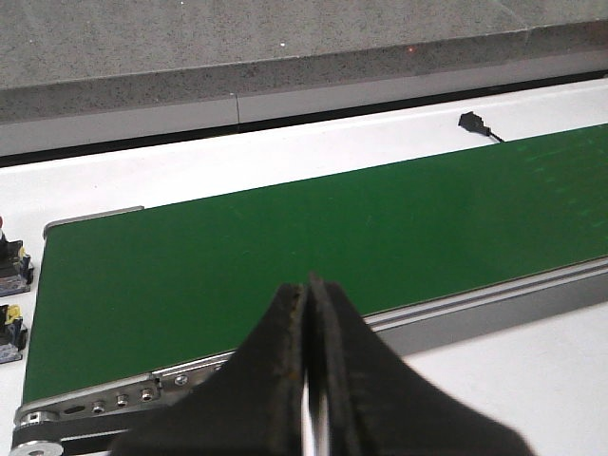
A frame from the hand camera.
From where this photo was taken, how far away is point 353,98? ~607 mm.
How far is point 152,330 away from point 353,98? ~406 mm.
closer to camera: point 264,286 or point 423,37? Point 264,286.
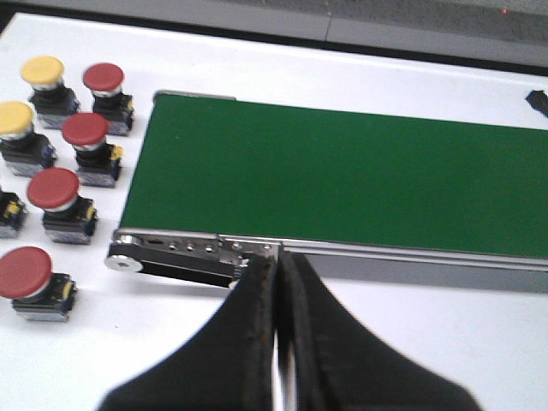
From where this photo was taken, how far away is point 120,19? ~565 mm.
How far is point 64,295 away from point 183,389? ~308 mm.
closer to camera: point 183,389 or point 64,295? Point 183,389.
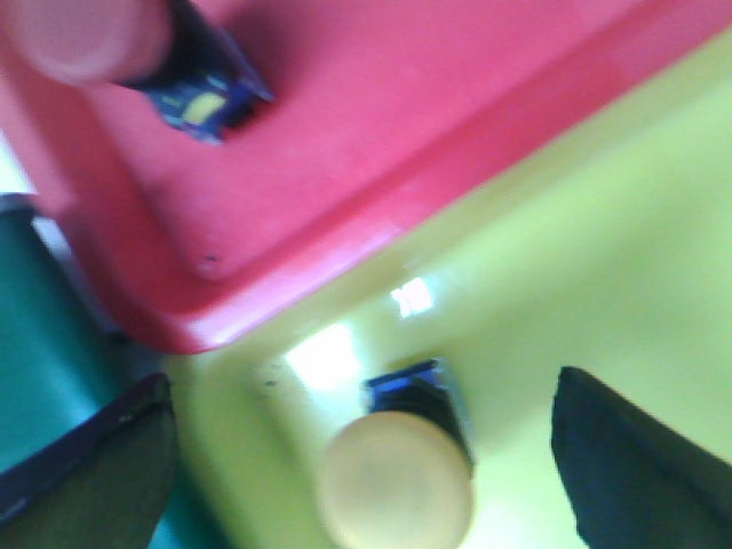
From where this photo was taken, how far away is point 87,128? ~216 mm.
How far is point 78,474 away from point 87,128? ~172 mm.
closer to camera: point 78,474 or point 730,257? Point 78,474.
